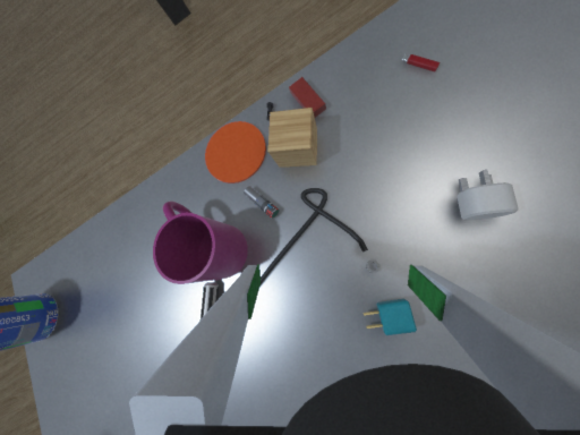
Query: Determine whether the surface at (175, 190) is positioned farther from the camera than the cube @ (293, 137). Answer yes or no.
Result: yes
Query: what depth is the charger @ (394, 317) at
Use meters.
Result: ~0.235m
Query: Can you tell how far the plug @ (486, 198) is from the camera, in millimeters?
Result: ~222mm
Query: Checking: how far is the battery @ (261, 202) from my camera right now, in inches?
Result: ~11.7in
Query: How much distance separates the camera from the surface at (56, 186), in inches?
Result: ~66.2in
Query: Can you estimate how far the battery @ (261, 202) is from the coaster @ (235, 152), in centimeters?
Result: ~8.7cm
